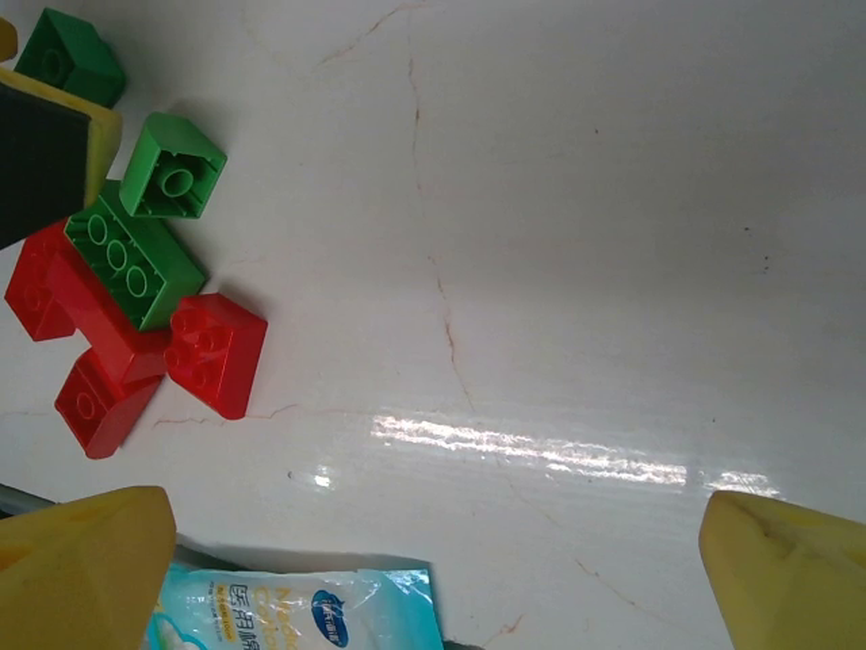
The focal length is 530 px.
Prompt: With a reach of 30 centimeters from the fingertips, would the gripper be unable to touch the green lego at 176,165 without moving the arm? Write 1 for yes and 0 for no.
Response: 0

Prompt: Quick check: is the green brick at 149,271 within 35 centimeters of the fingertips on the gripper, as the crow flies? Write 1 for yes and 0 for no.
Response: 1

